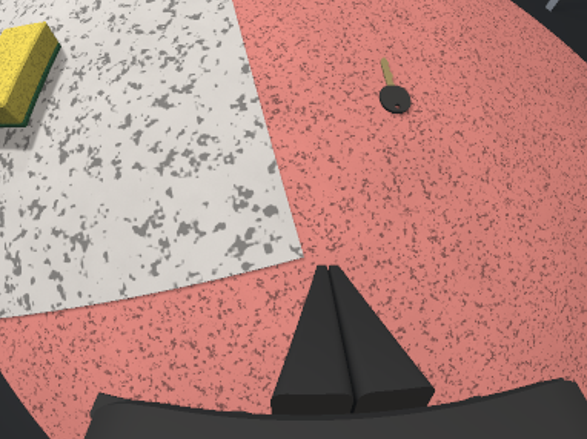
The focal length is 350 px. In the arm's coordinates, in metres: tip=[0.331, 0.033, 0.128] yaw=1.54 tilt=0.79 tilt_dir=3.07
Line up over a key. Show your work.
Key: pixel (392, 92)
Going straight down, the gripper lands at: (303, 291)
Gap right in the picture ≈ 0.064 m
Gap up in the picture ≈ 0.140 m
Picture right, in the arm's axes = (cos(yaw), sin(yaw)) = (cos(1.54), sin(1.54)) = (0.031, 1.000)
Picture up, in the arm's axes = (-sin(yaw), cos(yaw)) = (-1.000, 0.031)
Move = gap right · picture right + gap up · picture up = 0.064 · (0.031, 1.000) + 0.140 · (-1.000, 0.031) = (-0.138, 0.068) m
Target = tip + move = (0.331, 0.033) + (-0.138, 0.068) = (0.193, 0.101) m
Distance to move = √((-0.138)² + 0.068²) = 0.154 m
Already lined up (within 0.02 m)? 0.154 ≥ 0.02, so no
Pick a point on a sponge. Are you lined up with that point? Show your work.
Sponge: pixel (13, 75)
Going straight down, the gripper lands at: (303, 291)
Gap right in the picture ≈ -0.227 m
Gap up in the picture ≈ 0.131 m
Picture right, in the arm's axes = (cos(yaw), sin(yaw)) = (cos(1.54), sin(1.54)) = (0.031, 1.000)
Picture up, in the arm's axes = (-sin(yaw), cos(yaw)) = (-1.000, 0.031)
Move = gap right · picture right + gap up · picture up = -0.227 · (0.031, 1.000) + 0.131 · (-1.000, 0.031) = (-0.138, -0.223) m
Target = tip + move = (0.331, 0.033) + (-0.138, -0.223) = (0.193, -0.190) m
Distance to move = √((-0.138)² + (-0.223)²) = 0.262 m
Lined up (within 0.02 m)? 0.262 ≥ 0.02, so no
